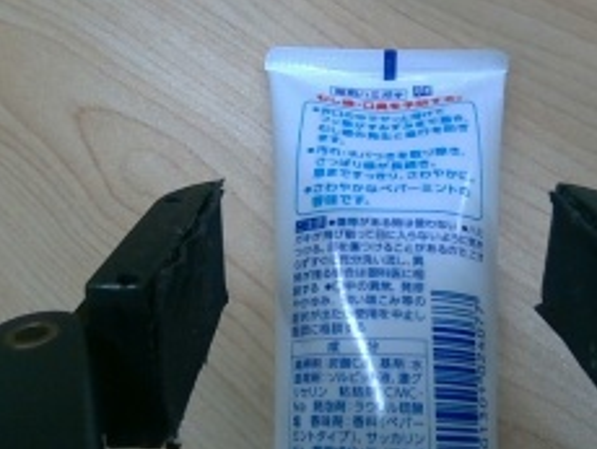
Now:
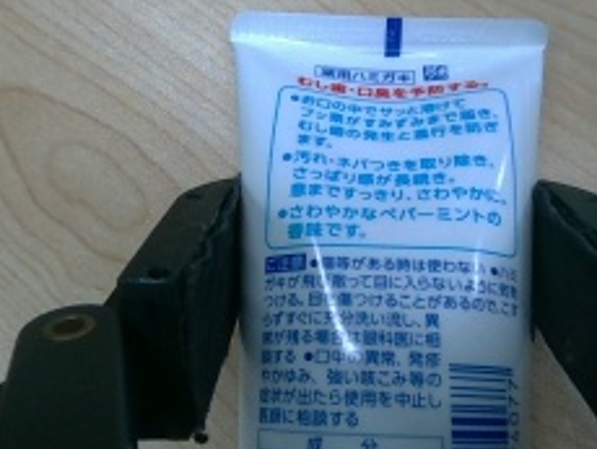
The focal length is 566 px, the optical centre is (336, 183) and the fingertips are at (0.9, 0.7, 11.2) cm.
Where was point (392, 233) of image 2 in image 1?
[388, 201]
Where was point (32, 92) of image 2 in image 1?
[110, 110]
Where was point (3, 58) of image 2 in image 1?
[88, 86]
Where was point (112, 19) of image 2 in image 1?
[172, 55]
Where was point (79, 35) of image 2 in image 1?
[146, 67]
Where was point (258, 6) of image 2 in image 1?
[285, 43]
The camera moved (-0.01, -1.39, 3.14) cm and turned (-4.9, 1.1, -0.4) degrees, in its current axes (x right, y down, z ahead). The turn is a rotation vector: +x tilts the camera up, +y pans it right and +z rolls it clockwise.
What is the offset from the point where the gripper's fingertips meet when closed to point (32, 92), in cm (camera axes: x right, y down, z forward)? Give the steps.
Match in image 1: (110, 110)
Lens distortion: small
Without the rotation = (110, 110) rotated by (4.9, -1.1, 0.4) degrees = (94, 58)
Parallax in x = 94 - 32 = 62 px
Pixels from centre = 94 - 336 = -242 px
Depth = (focal length × move right - pixels from centre × move ahead) / parallax = (566 × (-0.01) - (-242) × 3.14) / 62 = (-5.66 - (-759.88)) / 62 = 754.22 / 62 = 12.2 cm
Right of the camera = (x - centre x) × depth / focal length = (32 - 336) × 12.2 / 566 = -6.6 cm
Down from the camera = (y - centre y) × depth / focal length = (92 - 183) × 12.2 / 566 = -2.0 cm
From the fingertips = (right, down, depth) - fingertips = (-6.6, -2.0, 12.2) - (0.9, 0.7, 11.2) = (-7.5, -2.7, 1.0) cm
Between the fingers? no
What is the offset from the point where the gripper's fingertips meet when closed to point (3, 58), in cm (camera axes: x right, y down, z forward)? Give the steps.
Match in image 1: (88, 86)
Lens distortion: small
Without the rotation = (88, 86) rotated by (4.9, -1.1, 0.4) degrees = (71, 32)
Parallax in x = 71 - 3 = 68 px
Pixels from centre = 71 - 336 = -265 px
Depth = (focal length × move right - pixels from centre × move ahead) / parallax = (566 × (-0.01) - (-265) × 3.14) / 68 = (-5.66 - (-832.1)) / 68 = 826.44 / 68 = 12.2 cm
Right of the camera = (x - centre x) × depth / focal length = (3 - 336) × 12.2 / 566 = -7.2 cm
Down from the camera = (y - centre y) × depth / focal length = (58 - 183) × 12.2 / 566 = -2.7 cm
From the fingertips = (right, down, depth) - fingertips = (-7.2, -2.7, 12.2) - (0.9, 0.7, 11.2) = (-8.1, -3.4, 1.0) cm
Between the fingers? no
